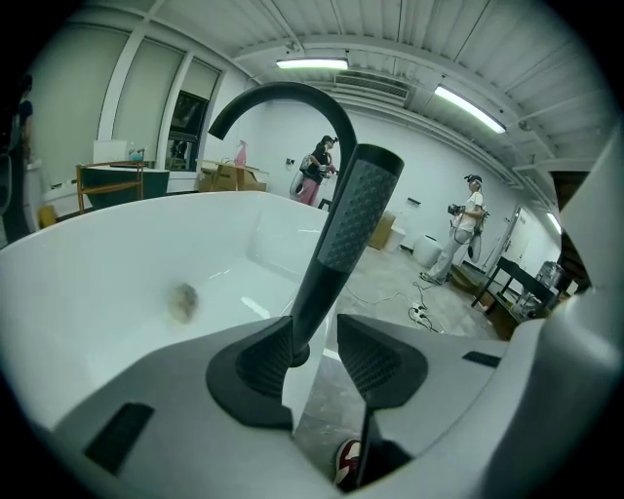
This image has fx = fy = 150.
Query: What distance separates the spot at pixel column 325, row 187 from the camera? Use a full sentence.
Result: From the viewpoint of this photo, the spot at pixel column 325, row 187 is 3.10 metres away.
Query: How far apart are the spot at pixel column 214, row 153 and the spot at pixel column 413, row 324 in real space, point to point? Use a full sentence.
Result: The estimated distance from the spot at pixel column 413, row 324 to the spot at pixel column 214, row 153 is 3.91 metres.
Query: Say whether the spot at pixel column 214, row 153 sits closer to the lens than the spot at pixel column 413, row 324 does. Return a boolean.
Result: False
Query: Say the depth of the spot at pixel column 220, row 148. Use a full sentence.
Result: The spot at pixel column 220, row 148 lies at roughly 2.35 metres from the camera.
